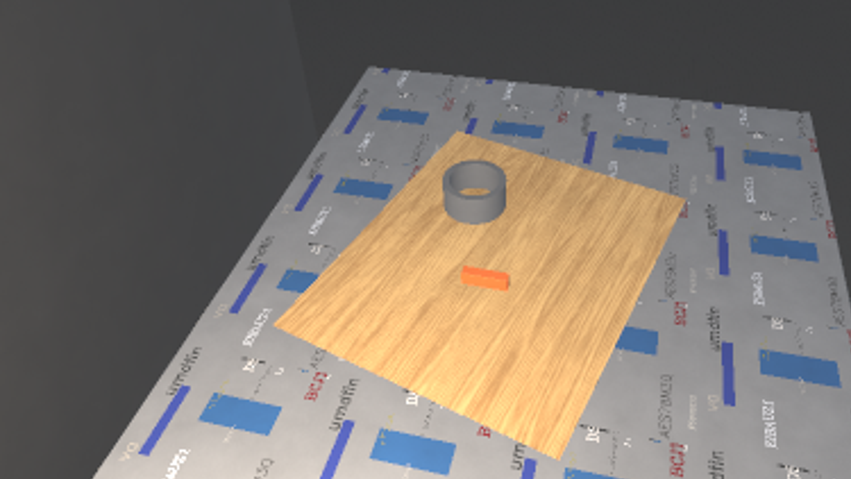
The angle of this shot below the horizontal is 43°.
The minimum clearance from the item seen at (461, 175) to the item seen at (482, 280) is 10.6 cm.
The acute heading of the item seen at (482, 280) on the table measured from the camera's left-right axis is 17°.
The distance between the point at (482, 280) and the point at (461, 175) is 21.0 cm.
